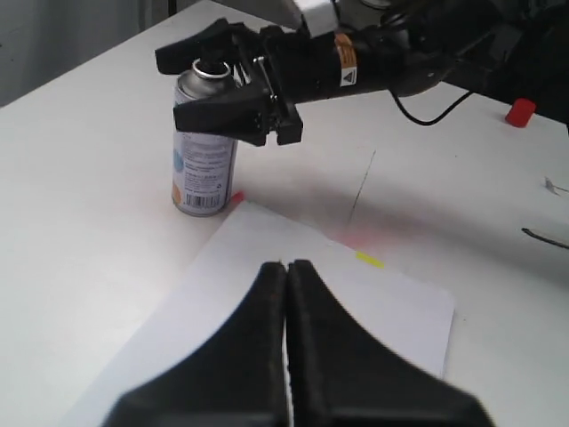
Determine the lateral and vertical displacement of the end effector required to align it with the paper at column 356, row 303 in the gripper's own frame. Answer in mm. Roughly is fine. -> right by 65 mm, down by 163 mm
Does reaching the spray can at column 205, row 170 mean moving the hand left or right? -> left
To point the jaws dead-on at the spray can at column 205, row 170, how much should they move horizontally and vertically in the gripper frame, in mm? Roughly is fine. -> left by 72 mm, down by 48 mm
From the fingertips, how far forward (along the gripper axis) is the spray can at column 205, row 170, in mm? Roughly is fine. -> 279 mm
